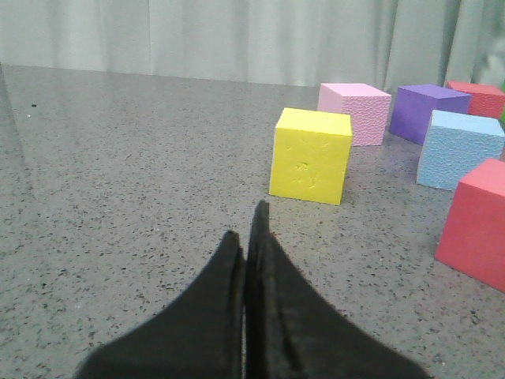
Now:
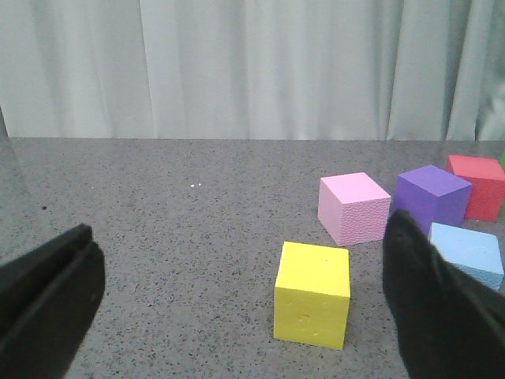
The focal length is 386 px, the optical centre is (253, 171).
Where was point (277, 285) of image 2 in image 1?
[278, 127]
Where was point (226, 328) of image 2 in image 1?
[221, 186]
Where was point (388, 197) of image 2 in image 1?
[389, 96]
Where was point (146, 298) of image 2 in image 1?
[137, 165]
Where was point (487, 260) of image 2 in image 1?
[489, 129]
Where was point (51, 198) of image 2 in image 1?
[42, 101]
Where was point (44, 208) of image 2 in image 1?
[34, 107]
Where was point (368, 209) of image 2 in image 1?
[368, 106]
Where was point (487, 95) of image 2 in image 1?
[482, 52]
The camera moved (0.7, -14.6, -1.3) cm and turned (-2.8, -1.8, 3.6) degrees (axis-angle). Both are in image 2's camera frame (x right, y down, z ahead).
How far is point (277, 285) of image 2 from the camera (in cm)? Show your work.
Same point in image 1: (278, 127)
Lens distortion: small
Corrected for the turn = (278, 127) rotated by (2.8, 1.8, -3.6) degrees = (287, 106)
Parallax in y = 106 - 285 = -179 px
Pixels from centre = 106 - 171 = -65 px
Depth = (focal length * move down - pixels from centre * move ahead) / parallax = (386 * (-14.6) - (-65) * (-1.3)) / (-179) = (-5635.6 - 84.5) / (-179) = -5720.1 / (-179) = 32.0 cm
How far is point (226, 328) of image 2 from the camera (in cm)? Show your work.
Same point in image 1: (221, 186)
Lens distortion: small
Corrected for the turn = (221, 186) rotated by (2.8, 1.8, -3.6) degrees = (234, 169)
Parallax in y = 169 - 328 = -159 px
Pixels from centre = 169 - 171 = -2 px
Depth = (focal length * move down - pixels from centre * move ahead) / parallax = (386 * (-14.6) - (-2) * (-1.3)) / (-159) = (-5635.6 - 2.6) / (-159) = -5638.2 / (-159) = 35.5 cm
